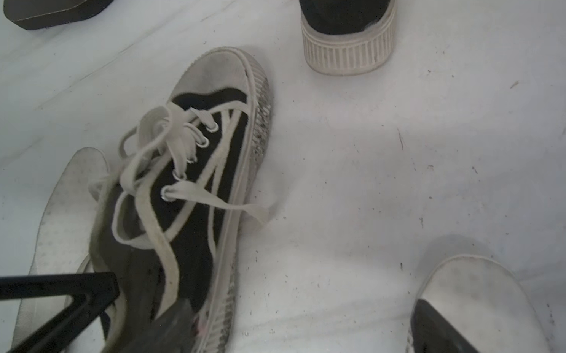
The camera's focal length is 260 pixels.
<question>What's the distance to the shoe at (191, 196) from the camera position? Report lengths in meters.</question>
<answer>0.169 meters</answer>
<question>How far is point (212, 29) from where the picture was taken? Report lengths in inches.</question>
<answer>11.2 inches</answer>
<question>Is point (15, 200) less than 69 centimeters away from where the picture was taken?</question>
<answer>yes</answer>
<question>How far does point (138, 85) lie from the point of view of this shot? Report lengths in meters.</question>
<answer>0.301 meters</answer>
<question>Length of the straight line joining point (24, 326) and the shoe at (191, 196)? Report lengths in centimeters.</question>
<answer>24.3 centimeters</answer>
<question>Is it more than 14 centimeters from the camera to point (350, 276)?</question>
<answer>yes</answer>
